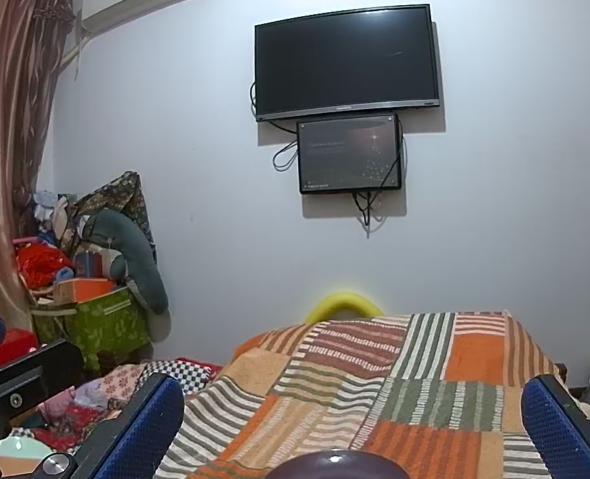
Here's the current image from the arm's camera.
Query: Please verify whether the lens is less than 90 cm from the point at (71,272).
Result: No
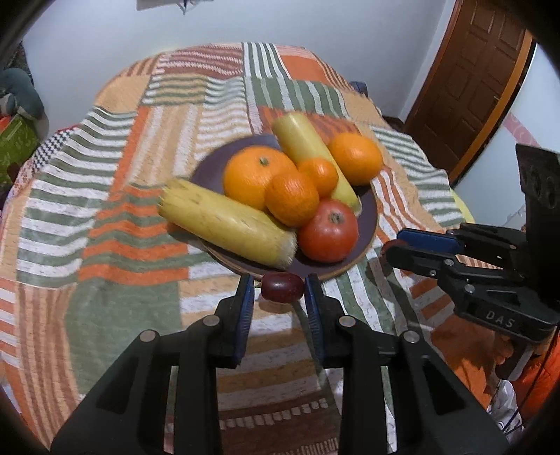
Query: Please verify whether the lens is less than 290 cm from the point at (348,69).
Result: Yes
